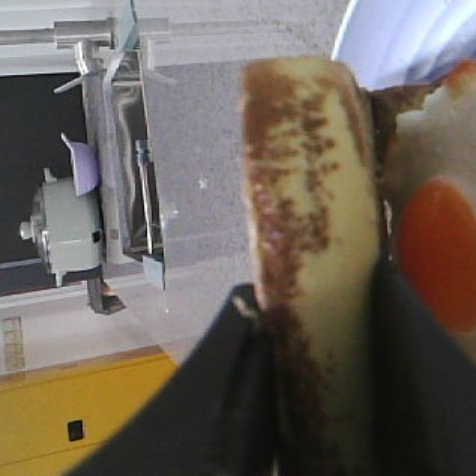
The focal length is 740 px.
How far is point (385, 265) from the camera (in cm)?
10.6
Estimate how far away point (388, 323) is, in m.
0.096
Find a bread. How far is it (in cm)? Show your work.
Pixel: (308, 156)
Edges: (256, 289), (371, 279)
Size in the image = sqrt((371 - 256)^2 + (289 - 279)^2) = 115 px
Real size: about 1.6 cm
Depth = focal length * real size / size in the image = 740 * 1.6 / 115 = 10.3 cm
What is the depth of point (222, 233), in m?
0.581
